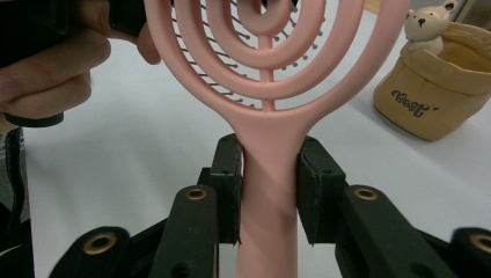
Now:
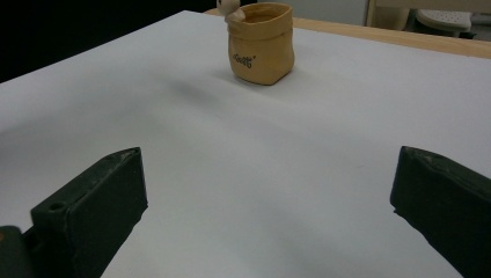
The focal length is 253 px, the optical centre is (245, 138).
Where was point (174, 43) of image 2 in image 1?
hidden
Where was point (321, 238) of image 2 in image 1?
out of view
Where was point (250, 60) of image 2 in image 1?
[425, 110]
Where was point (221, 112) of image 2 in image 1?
[369, 172]
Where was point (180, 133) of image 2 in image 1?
hidden
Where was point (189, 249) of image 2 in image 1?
out of view
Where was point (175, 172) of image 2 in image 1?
[325, 267]
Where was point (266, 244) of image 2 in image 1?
out of view
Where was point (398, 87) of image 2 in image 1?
out of view
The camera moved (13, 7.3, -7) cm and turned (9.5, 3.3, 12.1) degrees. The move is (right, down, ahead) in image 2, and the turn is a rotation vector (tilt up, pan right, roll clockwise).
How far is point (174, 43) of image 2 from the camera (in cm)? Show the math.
Same point in image 1: hidden, so can't triangulate
Depth ~ 48.6 cm
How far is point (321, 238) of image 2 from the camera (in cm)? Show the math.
Same point in image 1: out of view, so can't triangulate
Depth ~ 16.3 cm
